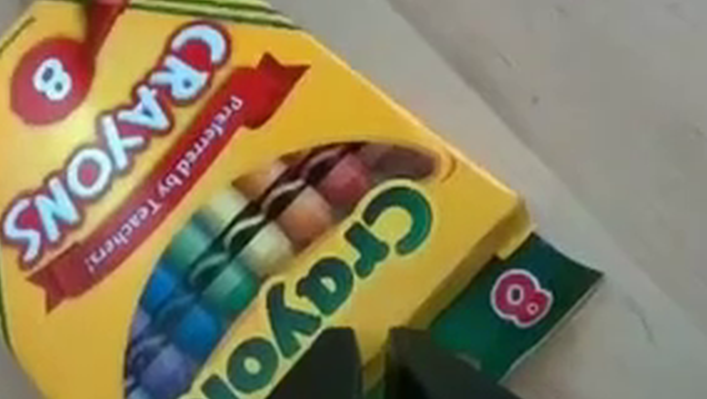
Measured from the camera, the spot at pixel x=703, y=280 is 0.11 m away.
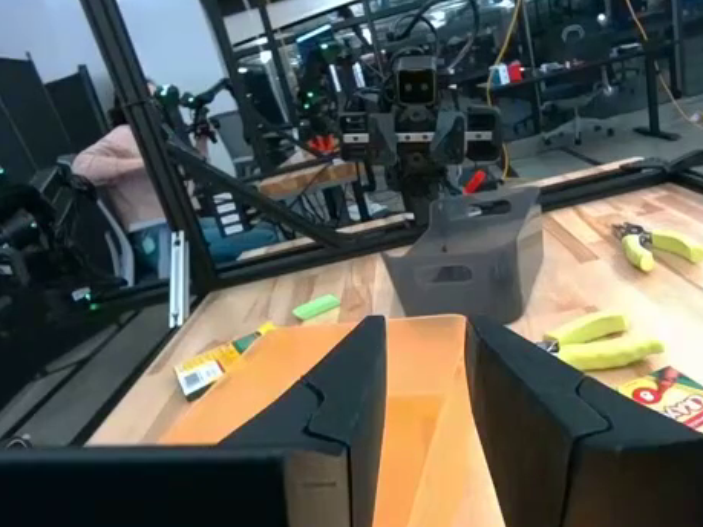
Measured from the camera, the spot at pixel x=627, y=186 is 0.71 m away.
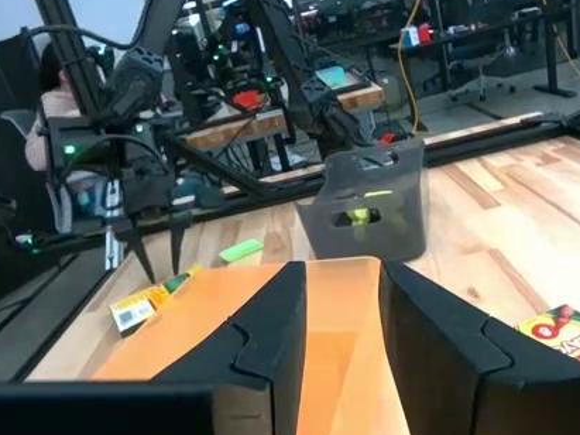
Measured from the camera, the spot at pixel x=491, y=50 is 4.48 m away.
